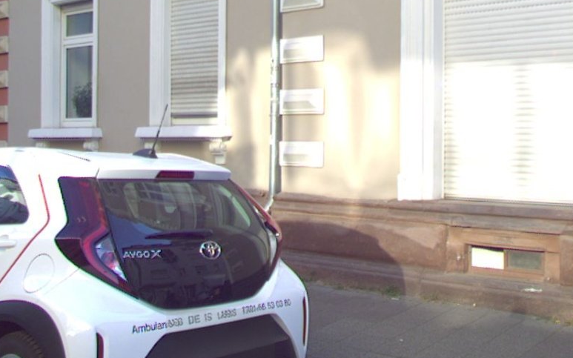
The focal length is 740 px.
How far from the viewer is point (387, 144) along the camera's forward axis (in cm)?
704

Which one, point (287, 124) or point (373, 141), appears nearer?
point (373, 141)

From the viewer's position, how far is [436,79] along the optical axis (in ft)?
22.3

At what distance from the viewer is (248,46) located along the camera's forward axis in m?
8.31

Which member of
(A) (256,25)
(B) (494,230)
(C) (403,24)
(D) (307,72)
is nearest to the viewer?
(B) (494,230)

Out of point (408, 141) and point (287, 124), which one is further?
point (287, 124)

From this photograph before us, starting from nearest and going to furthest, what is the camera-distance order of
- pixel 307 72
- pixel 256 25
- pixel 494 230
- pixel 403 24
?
pixel 494 230 → pixel 403 24 → pixel 307 72 → pixel 256 25

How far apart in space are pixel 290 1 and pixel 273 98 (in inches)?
41.9

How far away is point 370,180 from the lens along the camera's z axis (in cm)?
716

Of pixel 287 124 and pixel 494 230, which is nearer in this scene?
pixel 494 230

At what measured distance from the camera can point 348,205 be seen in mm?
7247

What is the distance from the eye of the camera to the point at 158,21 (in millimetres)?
9228

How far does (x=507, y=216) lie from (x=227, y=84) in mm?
3671

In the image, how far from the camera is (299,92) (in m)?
7.62

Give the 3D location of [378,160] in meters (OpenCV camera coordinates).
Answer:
(0.88, -0.18, 7.10)

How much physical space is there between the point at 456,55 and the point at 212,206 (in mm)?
3735

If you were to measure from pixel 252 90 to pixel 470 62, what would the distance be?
2.58 m

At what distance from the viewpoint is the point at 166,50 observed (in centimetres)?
930

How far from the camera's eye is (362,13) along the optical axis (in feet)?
23.4

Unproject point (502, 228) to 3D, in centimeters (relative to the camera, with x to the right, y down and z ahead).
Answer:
(180, 40, 625)

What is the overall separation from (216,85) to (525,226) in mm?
4186

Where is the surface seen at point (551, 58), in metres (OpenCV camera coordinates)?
(2.28, -1.01, 6.34)

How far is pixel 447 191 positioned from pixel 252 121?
2.46m
